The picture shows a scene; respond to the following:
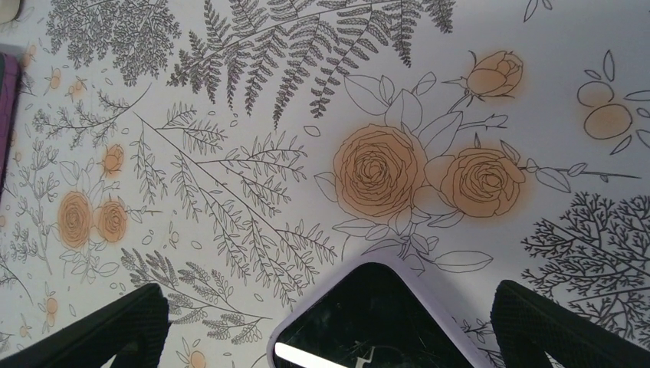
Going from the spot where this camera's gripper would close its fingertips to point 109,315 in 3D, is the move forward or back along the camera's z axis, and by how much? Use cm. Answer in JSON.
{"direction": "back", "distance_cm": 2.2}

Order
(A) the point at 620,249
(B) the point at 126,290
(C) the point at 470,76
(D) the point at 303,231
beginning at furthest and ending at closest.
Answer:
1. (B) the point at 126,290
2. (D) the point at 303,231
3. (C) the point at 470,76
4. (A) the point at 620,249

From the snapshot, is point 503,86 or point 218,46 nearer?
point 503,86

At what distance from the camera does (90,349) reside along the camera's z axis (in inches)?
2.61

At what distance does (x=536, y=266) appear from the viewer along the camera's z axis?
0.11 meters

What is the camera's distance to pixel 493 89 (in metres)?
0.12

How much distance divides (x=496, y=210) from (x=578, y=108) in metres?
0.04

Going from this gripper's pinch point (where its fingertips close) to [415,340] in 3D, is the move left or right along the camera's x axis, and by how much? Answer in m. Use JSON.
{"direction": "right", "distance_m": 0.030}

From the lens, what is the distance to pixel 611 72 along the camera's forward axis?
10.7 centimetres

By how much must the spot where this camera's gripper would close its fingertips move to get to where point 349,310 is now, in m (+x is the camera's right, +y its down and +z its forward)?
(0.007, 0.014, 0.033)

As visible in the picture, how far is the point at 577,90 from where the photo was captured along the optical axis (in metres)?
0.11

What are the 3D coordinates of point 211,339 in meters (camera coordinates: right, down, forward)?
(-0.060, 0.080, 0.171)

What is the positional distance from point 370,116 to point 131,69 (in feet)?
0.53

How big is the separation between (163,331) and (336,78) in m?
0.12

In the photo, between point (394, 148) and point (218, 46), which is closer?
point (394, 148)

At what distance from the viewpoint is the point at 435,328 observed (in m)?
0.12

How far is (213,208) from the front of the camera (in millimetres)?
174

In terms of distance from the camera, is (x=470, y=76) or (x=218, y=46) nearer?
(x=470, y=76)

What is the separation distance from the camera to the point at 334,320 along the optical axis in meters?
0.13

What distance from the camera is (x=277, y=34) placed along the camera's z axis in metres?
0.16

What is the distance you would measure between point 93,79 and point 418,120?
0.22 meters

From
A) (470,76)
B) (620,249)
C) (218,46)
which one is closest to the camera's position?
(620,249)

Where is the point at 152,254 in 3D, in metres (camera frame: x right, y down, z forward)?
(-0.102, 0.039, 0.192)

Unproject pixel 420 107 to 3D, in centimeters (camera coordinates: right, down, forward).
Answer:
(3.8, -3.2, 13.2)

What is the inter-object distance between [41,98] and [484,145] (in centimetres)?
30.7

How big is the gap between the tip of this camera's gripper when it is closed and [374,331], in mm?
39

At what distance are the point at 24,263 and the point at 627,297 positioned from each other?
357 mm
